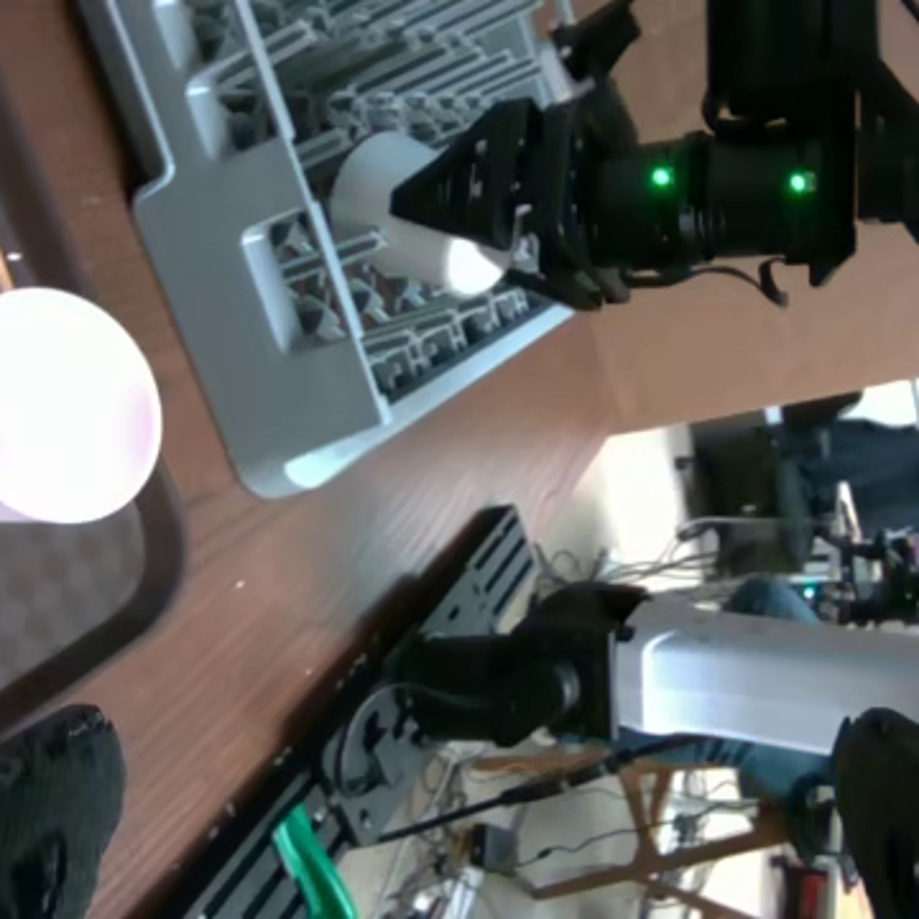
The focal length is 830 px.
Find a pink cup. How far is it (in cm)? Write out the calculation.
Location: (6, 425)
Edges: (5, 294), (5, 519)
Size in the image = 519 - 294 = 225 px
True size ≈ 7.0 cm
Depth = focal length × true size / size in the image = 830 × 7.0 / 225 = 25.8 cm
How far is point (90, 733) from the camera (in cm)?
9.7
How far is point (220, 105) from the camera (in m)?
0.385
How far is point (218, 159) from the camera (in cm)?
38.5
